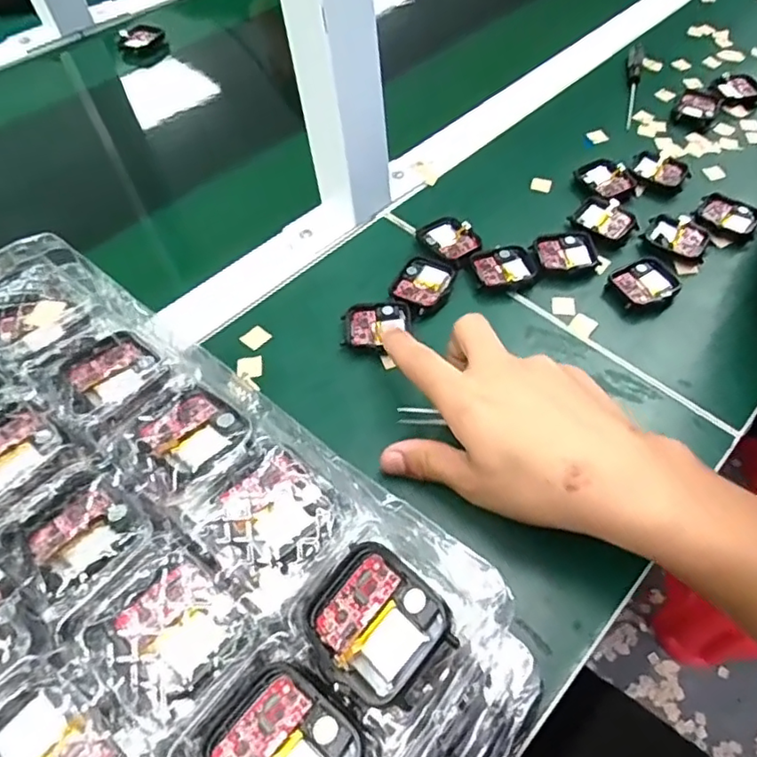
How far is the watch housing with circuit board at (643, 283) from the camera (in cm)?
42.4
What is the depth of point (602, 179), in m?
0.485
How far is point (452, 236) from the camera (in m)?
0.442
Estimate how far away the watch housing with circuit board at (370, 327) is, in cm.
39.6
